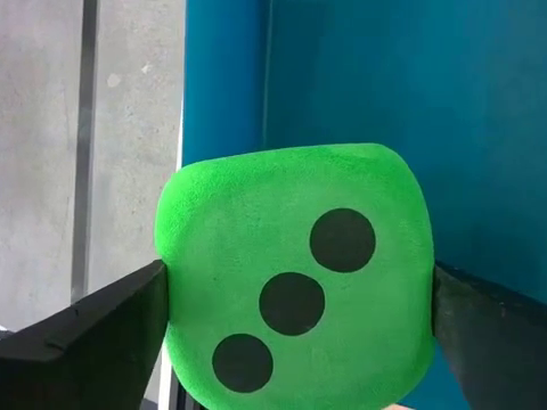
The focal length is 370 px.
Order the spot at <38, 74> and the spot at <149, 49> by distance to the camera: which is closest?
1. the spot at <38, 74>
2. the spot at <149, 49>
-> 2
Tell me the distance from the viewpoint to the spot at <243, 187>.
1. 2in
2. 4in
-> 2
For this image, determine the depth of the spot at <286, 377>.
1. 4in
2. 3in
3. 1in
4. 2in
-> 1
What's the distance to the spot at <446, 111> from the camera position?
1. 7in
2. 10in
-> 1
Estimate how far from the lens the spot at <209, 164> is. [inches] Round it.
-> 4in
